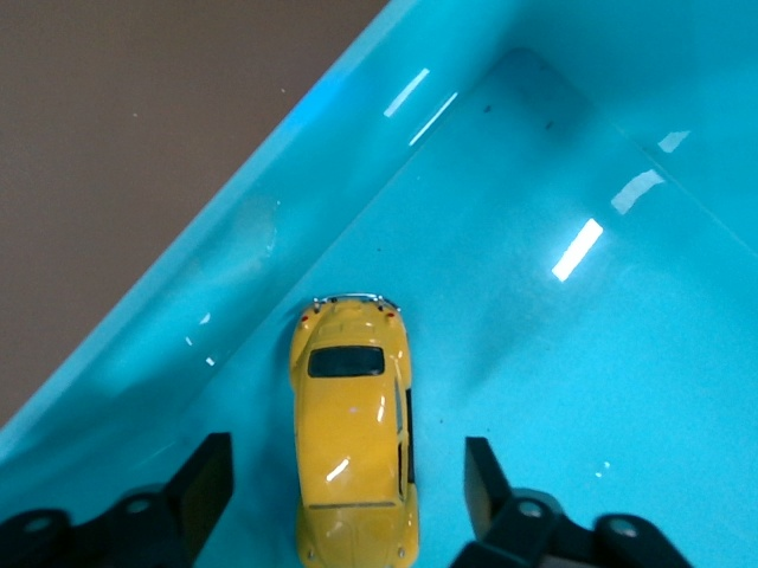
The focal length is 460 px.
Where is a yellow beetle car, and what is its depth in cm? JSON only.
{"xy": [353, 402], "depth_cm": 15.2}
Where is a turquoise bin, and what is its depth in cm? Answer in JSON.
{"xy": [569, 379], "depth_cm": 19.0}
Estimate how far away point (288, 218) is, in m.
0.119
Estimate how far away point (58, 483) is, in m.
0.127
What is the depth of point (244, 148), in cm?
19.0
